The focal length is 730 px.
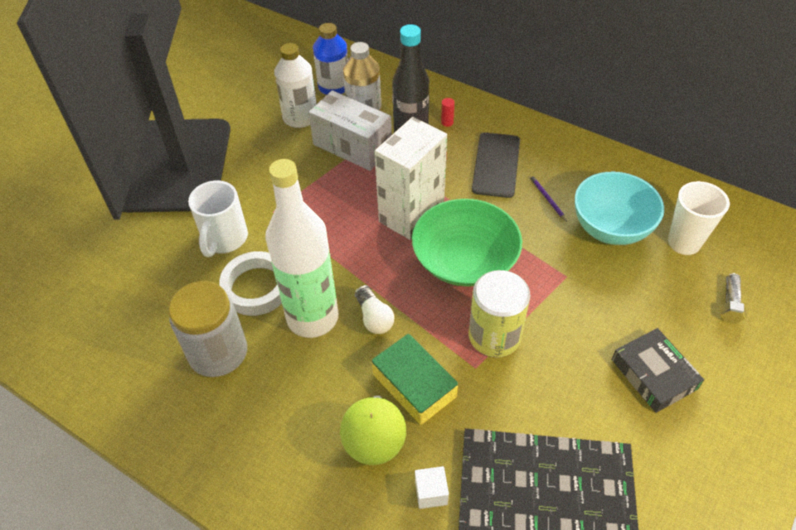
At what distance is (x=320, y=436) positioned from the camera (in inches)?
37.63

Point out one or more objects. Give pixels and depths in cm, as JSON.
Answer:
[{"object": "box", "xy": [410, 175], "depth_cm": 104.1}]

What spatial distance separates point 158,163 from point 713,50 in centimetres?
95.9

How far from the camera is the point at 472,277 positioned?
3.613ft

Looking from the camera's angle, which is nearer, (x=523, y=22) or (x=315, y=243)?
(x=315, y=243)

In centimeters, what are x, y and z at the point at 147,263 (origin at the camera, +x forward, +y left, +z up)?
(113.7, 38.9, 0.2)

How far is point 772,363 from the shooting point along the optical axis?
39.68 inches

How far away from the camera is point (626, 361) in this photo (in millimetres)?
983

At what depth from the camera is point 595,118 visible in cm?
146.3

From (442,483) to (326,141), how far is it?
63.7 cm

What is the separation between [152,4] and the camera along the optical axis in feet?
3.796

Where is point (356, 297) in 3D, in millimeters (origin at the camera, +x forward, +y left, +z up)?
(1062, 61, -47)

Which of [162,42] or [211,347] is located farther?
[162,42]

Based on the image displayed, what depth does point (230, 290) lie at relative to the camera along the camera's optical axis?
107.3 centimetres

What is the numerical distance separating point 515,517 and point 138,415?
50.7cm

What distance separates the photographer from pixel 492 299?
94.9 cm

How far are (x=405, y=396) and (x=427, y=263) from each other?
231mm

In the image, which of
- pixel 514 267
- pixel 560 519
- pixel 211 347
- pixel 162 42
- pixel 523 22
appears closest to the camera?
pixel 560 519
